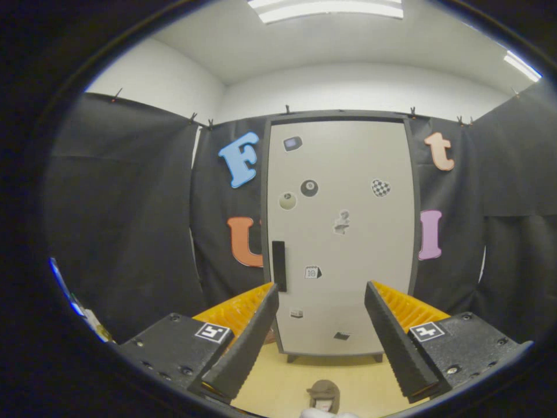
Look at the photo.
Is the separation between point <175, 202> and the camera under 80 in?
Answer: yes
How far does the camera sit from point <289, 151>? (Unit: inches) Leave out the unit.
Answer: 18.2
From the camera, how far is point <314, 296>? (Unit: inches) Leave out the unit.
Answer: 16.6
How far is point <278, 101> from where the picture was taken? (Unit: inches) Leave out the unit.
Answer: 55.9
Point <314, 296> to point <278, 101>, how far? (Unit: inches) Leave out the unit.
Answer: 66.5
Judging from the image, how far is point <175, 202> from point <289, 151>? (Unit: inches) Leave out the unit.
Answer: 33.3
